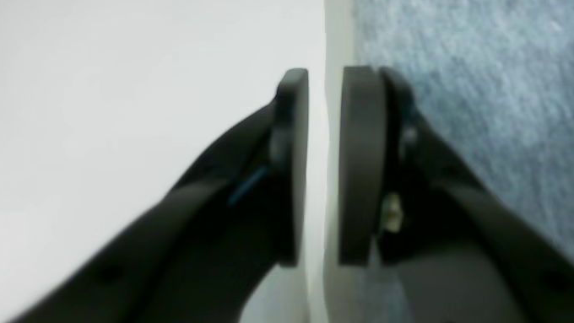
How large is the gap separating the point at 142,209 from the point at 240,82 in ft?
0.179

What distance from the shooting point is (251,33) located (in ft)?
0.564

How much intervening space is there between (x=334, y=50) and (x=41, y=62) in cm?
10.2

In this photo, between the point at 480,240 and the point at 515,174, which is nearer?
the point at 480,240

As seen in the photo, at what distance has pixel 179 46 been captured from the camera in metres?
0.169

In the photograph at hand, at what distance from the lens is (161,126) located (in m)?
0.164

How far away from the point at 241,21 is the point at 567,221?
138 mm

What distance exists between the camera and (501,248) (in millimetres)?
64

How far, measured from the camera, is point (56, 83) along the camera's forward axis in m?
0.164

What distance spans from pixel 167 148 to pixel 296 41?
61mm

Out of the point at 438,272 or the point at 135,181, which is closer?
the point at 438,272

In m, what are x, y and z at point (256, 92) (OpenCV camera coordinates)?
(-0.011, -0.025, 0.168)

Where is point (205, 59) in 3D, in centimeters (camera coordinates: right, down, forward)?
(-2.9, -3.7, 16.9)

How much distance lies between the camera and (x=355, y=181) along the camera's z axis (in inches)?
3.73

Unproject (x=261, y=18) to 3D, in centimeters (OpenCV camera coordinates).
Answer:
(-0.9, -5.5, 17.3)

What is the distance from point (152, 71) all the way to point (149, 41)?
0.037 ft

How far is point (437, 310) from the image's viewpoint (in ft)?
0.269

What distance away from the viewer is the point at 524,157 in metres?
0.152

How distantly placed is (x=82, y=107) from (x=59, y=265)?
51 mm

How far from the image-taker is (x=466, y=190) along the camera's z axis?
0.078m

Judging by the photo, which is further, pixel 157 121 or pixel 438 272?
pixel 157 121
